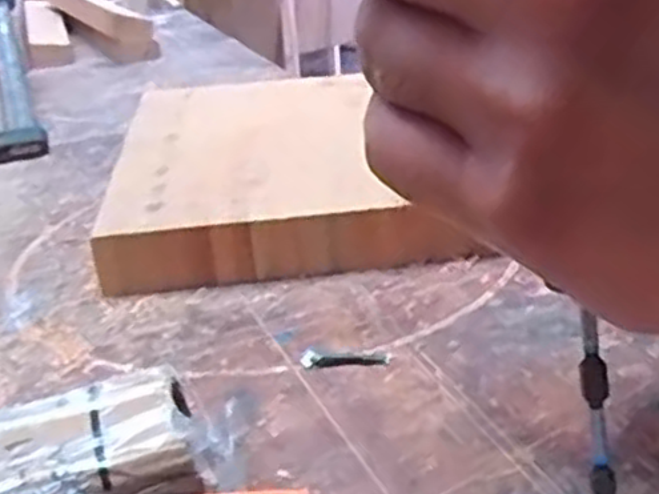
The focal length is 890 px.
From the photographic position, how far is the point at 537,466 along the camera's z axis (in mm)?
375

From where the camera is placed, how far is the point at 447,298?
1.693ft

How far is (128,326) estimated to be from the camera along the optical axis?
0.514m

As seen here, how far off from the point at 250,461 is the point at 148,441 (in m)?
0.070

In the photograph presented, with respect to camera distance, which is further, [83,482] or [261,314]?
[261,314]

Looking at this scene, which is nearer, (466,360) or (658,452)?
(658,452)

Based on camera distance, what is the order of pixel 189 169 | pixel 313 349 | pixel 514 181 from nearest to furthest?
pixel 514 181
pixel 313 349
pixel 189 169

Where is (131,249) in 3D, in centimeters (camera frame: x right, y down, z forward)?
(-11.9, 0.2, 54.1)

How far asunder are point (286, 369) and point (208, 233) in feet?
0.400

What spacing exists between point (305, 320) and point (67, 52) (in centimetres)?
84.6

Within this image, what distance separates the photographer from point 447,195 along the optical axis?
16.4 centimetres

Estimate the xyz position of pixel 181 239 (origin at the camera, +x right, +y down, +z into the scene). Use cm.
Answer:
(-8.9, -0.5, 54.2)

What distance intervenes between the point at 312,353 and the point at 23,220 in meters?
0.324

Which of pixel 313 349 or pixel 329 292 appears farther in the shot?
pixel 329 292

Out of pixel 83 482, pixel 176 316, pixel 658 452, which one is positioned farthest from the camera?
pixel 176 316

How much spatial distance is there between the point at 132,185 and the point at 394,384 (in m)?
0.254

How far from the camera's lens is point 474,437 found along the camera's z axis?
0.396 meters

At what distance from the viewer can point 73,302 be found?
21.48 inches

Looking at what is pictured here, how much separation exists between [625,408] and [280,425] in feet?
0.527

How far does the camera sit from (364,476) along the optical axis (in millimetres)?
379

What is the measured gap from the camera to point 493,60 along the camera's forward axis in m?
0.150

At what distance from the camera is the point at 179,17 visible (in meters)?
1.399

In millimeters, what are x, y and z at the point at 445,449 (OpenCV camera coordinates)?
(52, 90, 392)
